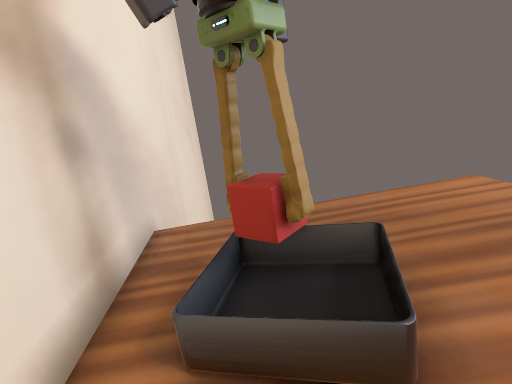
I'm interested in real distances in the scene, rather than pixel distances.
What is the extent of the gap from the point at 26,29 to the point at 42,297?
207 millimetres

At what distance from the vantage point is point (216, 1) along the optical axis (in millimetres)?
225

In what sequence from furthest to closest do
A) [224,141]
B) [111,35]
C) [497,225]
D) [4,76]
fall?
1. [111,35]
2. [497,225]
3. [224,141]
4. [4,76]

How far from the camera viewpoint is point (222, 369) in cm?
20.5

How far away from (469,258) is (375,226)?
9.4 centimetres

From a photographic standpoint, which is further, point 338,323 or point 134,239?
point 134,239

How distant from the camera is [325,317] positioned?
24.5 cm

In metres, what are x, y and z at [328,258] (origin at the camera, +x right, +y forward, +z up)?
(0.074, 0.324, -0.068)

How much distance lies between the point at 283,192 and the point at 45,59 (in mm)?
234

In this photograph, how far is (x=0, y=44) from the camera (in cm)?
21.6

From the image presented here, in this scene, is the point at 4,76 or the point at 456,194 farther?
the point at 456,194

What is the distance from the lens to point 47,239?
0.231 meters

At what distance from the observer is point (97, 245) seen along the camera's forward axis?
1.013ft

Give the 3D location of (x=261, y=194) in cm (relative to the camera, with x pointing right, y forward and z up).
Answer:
(0.5, 26.0, -0.2)

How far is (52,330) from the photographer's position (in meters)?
0.219

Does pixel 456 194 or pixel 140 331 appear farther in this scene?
pixel 456 194

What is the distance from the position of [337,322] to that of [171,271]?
0.240 metres

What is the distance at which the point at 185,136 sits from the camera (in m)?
1.161

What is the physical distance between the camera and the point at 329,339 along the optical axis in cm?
18.0

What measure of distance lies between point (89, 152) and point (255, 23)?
0.215m

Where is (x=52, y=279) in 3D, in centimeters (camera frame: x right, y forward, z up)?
(-14.7, 22.9, -6.3)

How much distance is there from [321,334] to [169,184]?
59.0 cm

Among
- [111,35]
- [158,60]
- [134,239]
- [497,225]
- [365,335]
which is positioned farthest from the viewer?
[158,60]
